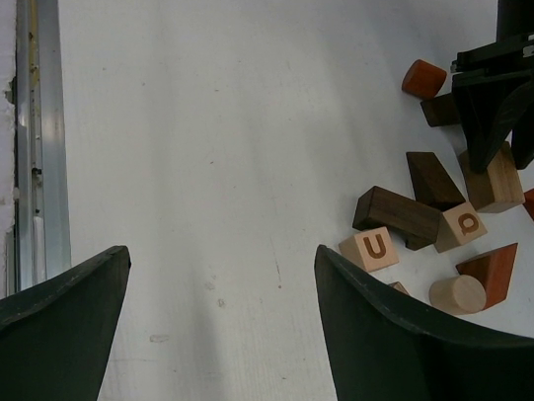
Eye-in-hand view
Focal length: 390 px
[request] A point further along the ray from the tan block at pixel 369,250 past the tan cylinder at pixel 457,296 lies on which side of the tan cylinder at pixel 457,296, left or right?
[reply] right
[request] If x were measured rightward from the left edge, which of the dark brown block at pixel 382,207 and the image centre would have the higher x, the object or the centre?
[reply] the object
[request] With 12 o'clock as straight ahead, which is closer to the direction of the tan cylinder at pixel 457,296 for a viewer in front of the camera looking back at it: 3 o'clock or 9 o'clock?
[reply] 9 o'clock
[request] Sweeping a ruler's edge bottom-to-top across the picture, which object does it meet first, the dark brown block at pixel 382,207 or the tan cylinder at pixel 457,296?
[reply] the tan cylinder
